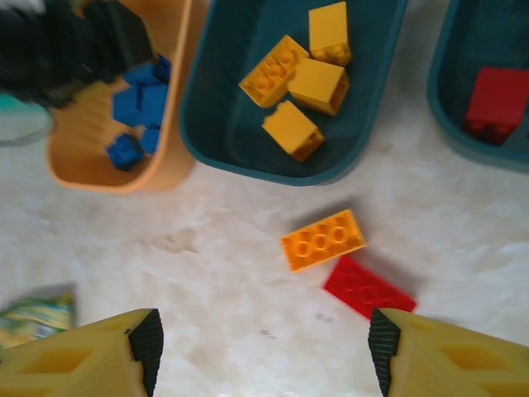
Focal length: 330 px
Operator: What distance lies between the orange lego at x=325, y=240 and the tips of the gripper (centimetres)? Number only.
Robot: 18.0
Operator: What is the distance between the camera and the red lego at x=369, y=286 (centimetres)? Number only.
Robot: 24.5
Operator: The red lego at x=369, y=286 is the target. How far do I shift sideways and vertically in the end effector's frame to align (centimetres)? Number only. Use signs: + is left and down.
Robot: -7.9, 9.2
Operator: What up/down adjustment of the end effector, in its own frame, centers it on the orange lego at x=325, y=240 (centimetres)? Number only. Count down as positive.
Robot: 7.2
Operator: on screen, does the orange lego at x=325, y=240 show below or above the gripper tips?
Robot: above
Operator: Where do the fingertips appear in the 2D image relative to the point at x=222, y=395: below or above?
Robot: above
